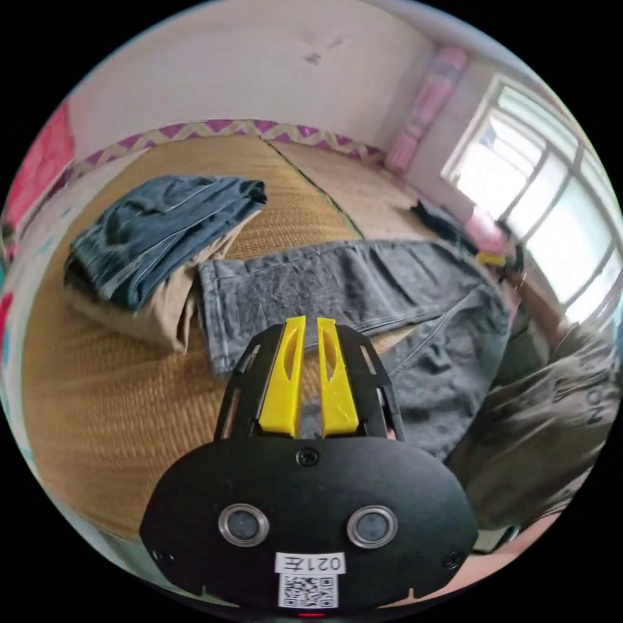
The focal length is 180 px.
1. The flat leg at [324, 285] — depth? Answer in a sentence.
The distance from the camera to the flat leg at [324, 285] is 40.9 cm.
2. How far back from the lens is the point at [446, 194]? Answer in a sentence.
By my estimate, the point at [446, 194] is 166.1 cm from the camera.
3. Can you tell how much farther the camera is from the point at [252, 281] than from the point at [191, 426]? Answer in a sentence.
The additional distance from the camera to the point at [252, 281], beyond the point at [191, 426], is 14.2 cm.
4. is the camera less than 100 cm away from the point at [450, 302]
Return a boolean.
True
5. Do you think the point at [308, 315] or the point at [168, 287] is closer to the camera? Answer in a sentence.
Of the point at [308, 315] and the point at [168, 287], the one in front from the camera's view is the point at [168, 287].
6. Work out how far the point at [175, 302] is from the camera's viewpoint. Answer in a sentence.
The distance between the lens and the point at [175, 302] is 25.7 cm.
